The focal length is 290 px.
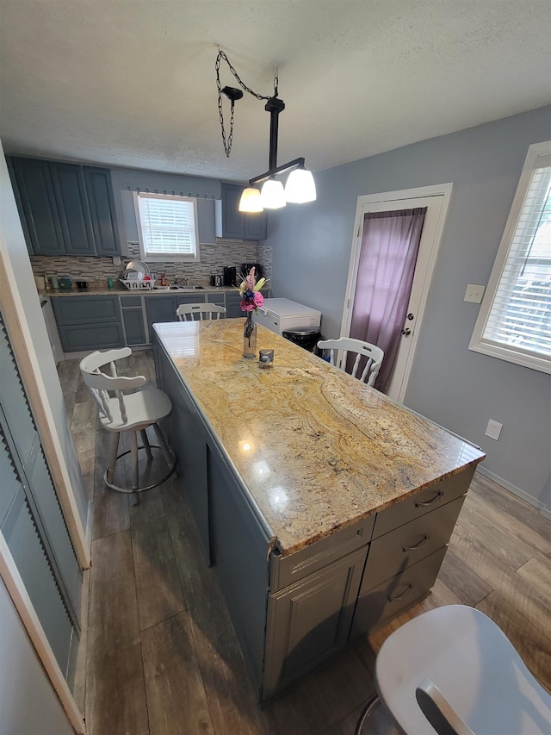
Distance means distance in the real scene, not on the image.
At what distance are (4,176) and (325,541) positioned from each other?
1.75m

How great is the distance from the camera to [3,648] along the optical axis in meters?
0.58

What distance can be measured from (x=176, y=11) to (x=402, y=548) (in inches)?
88.0

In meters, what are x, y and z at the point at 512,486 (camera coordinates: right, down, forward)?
(1.68, 0.84, 2.08)

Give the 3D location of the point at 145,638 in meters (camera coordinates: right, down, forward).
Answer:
(-0.54, 1.13, 1.22)

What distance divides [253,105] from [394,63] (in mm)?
887

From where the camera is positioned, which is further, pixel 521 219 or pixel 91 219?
pixel 91 219

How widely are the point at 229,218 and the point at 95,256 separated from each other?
198 centimetres

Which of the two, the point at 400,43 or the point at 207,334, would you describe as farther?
the point at 207,334

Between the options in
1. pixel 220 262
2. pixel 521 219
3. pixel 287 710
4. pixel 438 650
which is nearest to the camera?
pixel 438 650

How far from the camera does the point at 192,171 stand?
12.1 feet

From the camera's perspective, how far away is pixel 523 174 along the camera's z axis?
1802 millimetres

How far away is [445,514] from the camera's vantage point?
113 centimetres

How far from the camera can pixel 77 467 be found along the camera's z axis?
1633 mm

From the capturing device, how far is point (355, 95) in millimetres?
1729

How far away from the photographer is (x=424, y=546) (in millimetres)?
1148

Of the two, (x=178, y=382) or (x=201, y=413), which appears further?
(x=178, y=382)

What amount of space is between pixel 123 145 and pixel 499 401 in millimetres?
3894

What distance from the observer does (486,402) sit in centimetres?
216

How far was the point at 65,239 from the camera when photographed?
372 cm

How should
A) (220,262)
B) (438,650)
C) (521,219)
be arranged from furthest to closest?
(220,262)
(521,219)
(438,650)

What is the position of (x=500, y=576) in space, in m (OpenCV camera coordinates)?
(1.17, 1.09, 1.53)

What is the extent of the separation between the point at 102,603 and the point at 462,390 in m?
2.62
